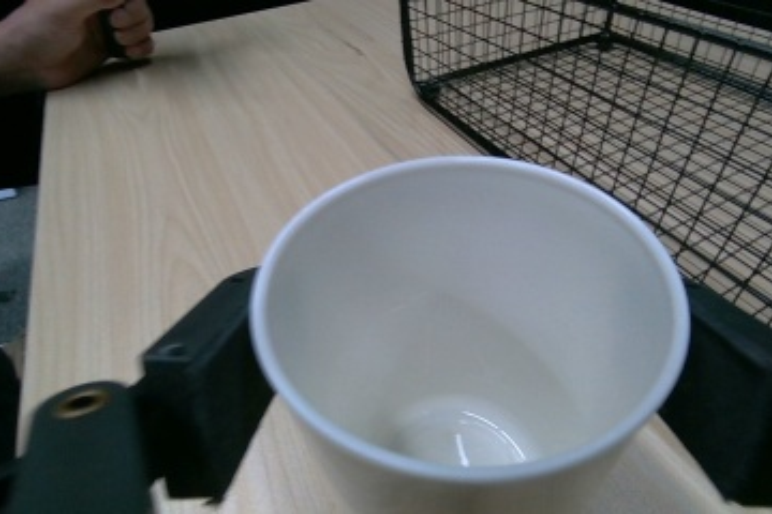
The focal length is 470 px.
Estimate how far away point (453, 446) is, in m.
0.13
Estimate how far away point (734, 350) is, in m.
0.06
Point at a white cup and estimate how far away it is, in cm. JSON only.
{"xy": [470, 305], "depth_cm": 11.3}
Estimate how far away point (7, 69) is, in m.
0.37
